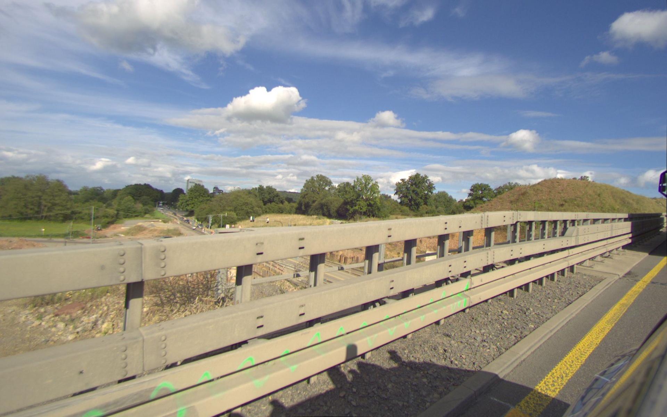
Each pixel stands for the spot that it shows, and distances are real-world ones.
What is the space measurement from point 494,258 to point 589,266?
37.6 metres

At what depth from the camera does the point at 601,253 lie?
932 centimetres

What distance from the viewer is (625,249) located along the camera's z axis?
12.0 metres

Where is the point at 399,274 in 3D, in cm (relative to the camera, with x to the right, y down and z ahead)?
(799, 759, 3896)

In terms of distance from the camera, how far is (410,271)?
41466 mm

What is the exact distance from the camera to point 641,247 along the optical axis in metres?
13.0

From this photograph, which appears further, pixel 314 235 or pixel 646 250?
pixel 314 235

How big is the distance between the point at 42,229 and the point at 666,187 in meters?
84.0

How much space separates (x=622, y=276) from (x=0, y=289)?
1546 centimetres

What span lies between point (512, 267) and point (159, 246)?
2233 inches

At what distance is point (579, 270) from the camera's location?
7.61 meters

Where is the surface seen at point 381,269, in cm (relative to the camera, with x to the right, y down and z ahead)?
(661, 783, 4316)

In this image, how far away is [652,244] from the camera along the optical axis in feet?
46.5

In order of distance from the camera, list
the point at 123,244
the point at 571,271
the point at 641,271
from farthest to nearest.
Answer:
the point at 123,244 > the point at 641,271 > the point at 571,271

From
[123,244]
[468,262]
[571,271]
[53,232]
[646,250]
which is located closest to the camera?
[571,271]

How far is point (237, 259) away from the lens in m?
52.6

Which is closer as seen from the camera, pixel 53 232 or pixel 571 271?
pixel 571 271

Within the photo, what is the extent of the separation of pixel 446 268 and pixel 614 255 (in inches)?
1319

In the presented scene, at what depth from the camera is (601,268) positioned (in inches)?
309

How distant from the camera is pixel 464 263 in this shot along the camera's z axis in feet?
163

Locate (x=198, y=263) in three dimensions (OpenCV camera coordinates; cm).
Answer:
(-1916, 833, 5047)

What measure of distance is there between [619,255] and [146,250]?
5805cm

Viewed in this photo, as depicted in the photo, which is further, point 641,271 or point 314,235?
point 314,235
